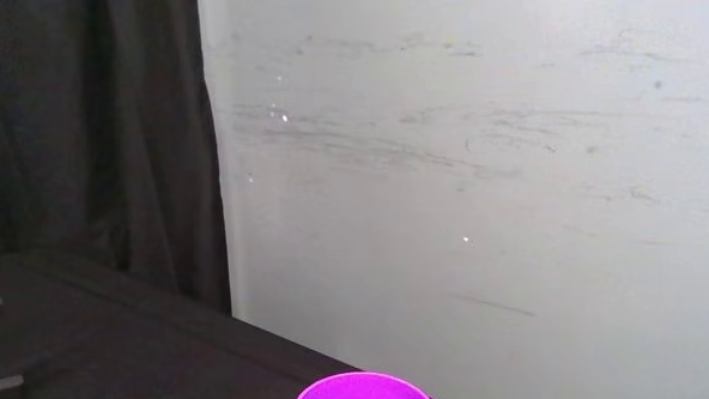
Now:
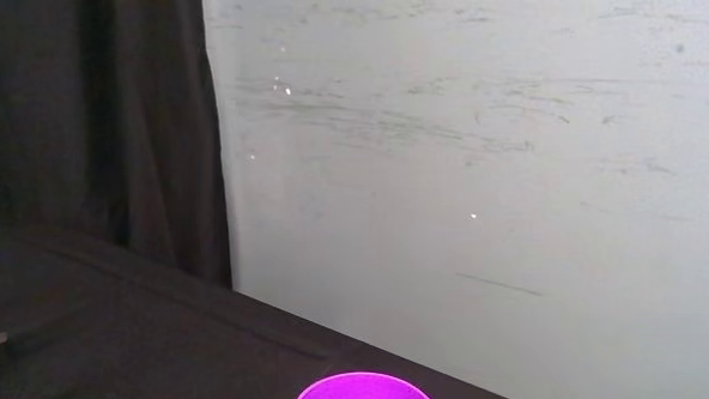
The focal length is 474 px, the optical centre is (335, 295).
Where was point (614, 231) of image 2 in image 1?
[601, 255]
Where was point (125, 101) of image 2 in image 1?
[126, 128]
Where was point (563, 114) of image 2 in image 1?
[549, 144]
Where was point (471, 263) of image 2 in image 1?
[464, 284]
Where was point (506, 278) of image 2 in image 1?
[497, 299]
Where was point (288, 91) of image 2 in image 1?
[284, 118]
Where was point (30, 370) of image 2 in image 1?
out of view
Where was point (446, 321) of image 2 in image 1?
[440, 340]
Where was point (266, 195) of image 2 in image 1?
[264, 217]
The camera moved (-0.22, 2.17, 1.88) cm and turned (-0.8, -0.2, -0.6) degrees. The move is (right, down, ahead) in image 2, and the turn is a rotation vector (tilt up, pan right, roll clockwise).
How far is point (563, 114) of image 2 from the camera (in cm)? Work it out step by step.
Match in image 1: (549, 144)
Lens distortion: small
Corrected for the turn = (549, 144) rotated by (0.8, 0.2, 0.6) degrees = (554, 139)
Disparity in y = 139 − 114 = 25 px
Pixels from centre = 139 − 295 = -156 px
Depth = (focal length × move down − pixels from centre × move ahead) / disparity = (474 × 2.17 − (-156) × 1.88) / 25 = (1028.58 − (-293.28)) / 25 = 1321.86 / 25 = 52.9 cm
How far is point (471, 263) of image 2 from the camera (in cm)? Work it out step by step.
Match in image 1: (464, 284)
Lens distortion: small
Corrected for the turn = (464, 284) rotated by (0.8, 0.2, 0.6) degrees = (466, 279)
Disparity in y = 279 − 263 = 16 px
Pixels from centre = 279 − 295 = -16 px
Depth = (focal length × move down − pixels from centre × move ahead) / disparity = (474 × 2.17 − (-16) × 1.88) / 16 = (1028.58 − (-30.08)) / 16 = 1058.66 / 16 = 66.2 cm
